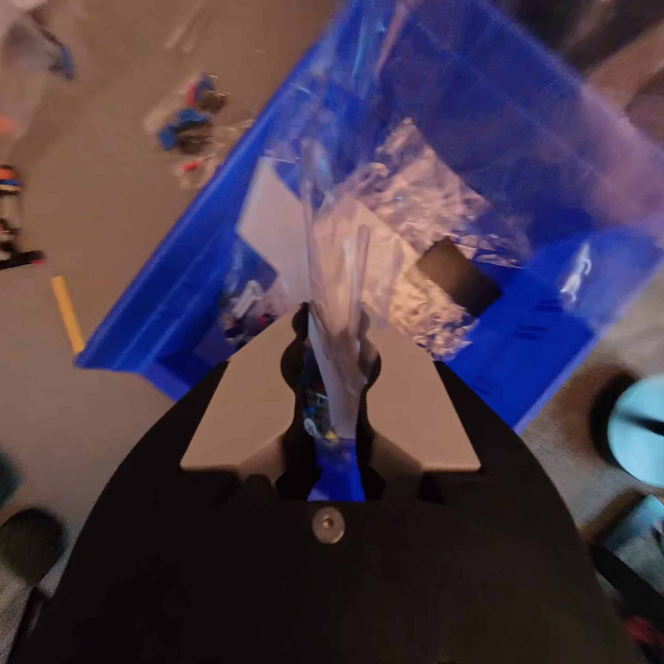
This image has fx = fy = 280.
The range from the camera to the surface at (483, 247) is twenty-four centimetres.
The surface at (565, 250) sits twenty-one centimetres from the camera.
The image puts the surface at (240, 569) at a depth of four centimetres.
From the viewpoint of this photo, the surface at (642, 208) is sixteen centimetres away.
Comparing the surface at (275, 386) and the surface at (566, 36), the smaller distance from the camera belongs to the surface at (275, 386).
From where the picture was taken, the surface at (174, 438) is about seven centimetres away.
